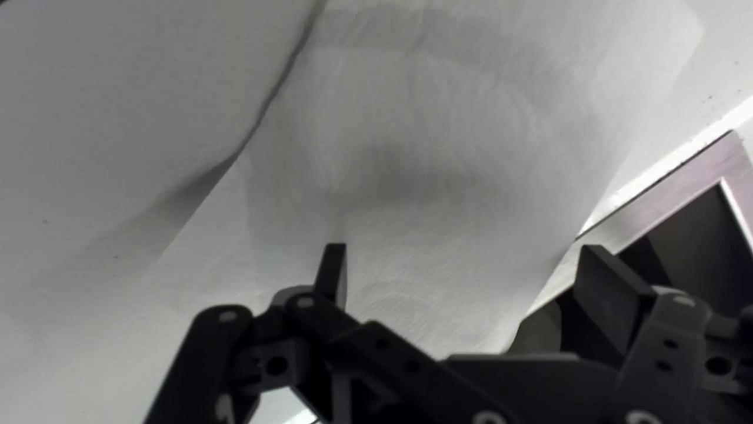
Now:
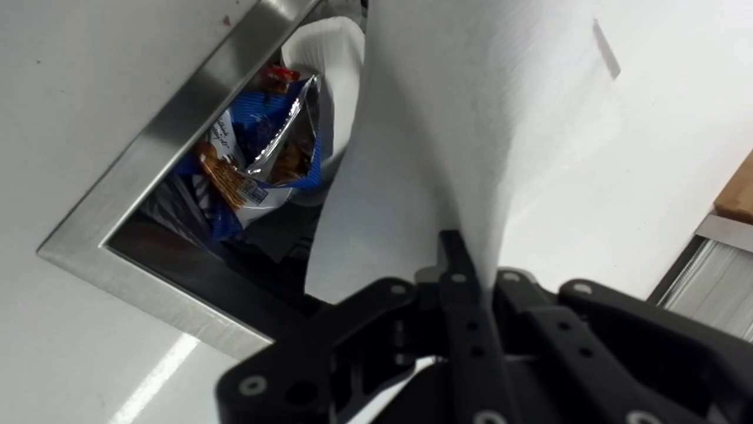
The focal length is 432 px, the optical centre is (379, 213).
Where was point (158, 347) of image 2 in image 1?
out of view
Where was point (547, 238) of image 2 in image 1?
out of view
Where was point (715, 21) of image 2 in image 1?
out of view
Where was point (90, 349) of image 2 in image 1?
out of view
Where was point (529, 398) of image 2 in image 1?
on the gripper
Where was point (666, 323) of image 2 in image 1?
on the gripper
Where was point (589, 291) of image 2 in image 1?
on the gripper
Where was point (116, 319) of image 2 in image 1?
out of view
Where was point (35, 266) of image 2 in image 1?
out of view
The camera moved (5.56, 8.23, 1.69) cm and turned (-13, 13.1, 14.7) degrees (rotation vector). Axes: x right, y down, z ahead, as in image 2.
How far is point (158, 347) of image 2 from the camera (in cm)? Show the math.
In image 1: out of view, so can't triangulate
Depth ≈ 21.8 cm
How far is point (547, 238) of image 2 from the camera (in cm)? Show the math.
In image 1: out of view, so can't triangulate
Depth ≈ 33.0 cm
